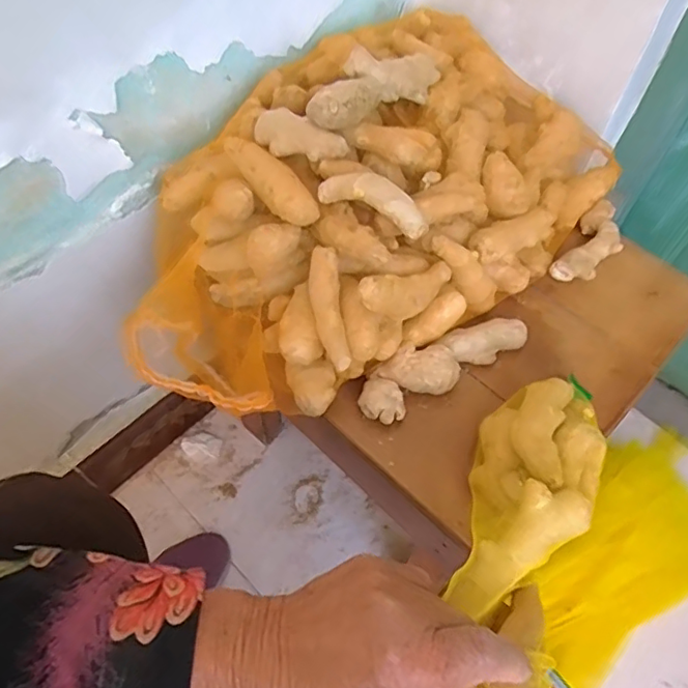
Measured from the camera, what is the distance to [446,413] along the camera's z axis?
1.583 ft

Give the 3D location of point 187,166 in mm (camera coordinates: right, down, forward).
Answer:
(-140, -158, 519)

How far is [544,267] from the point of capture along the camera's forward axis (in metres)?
0.528

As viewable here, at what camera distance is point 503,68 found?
0.586 metres

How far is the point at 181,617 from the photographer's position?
0.270 metres

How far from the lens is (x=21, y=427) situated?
2.084ft

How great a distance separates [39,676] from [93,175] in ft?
1.335

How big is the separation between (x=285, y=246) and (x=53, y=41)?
0.714ft

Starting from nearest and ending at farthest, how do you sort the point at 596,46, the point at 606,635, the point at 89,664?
1. the point at 89,664
2. the point at 596,46
3. the point at 606,635

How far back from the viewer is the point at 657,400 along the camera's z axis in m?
0.934

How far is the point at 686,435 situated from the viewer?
0.901m

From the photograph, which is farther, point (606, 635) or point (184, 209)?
point (606, 635)

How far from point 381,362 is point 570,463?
0.162 m

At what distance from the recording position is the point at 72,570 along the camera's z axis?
0.943 feet

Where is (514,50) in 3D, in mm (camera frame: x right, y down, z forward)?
(188, -323, 643)

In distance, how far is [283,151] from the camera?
48.1 cm

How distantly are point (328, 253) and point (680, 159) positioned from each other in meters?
0.516

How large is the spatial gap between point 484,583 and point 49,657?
22.9cm

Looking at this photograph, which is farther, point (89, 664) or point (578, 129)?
point (578, 129)

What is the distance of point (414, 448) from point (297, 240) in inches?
7.54

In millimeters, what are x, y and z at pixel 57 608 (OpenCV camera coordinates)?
(-130, 120, 264)

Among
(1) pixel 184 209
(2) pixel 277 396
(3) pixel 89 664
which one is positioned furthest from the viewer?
(1) pixel 184 209

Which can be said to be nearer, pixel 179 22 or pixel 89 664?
pixel 89 664
